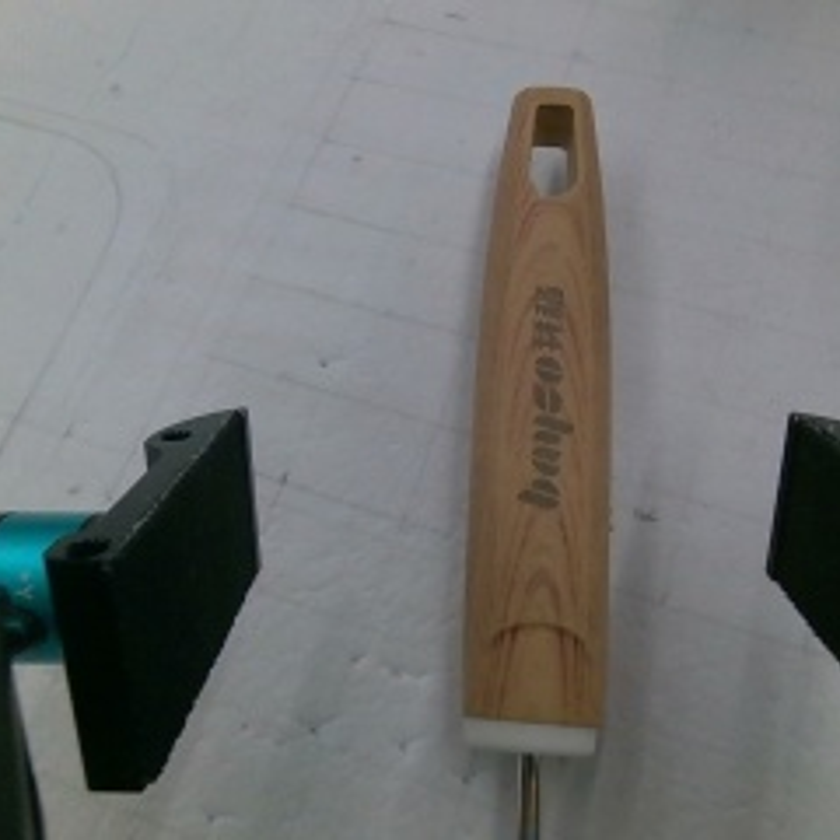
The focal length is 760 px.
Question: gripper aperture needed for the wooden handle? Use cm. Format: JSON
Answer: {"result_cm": 2.1}

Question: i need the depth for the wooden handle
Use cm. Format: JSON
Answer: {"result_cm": 12.3}

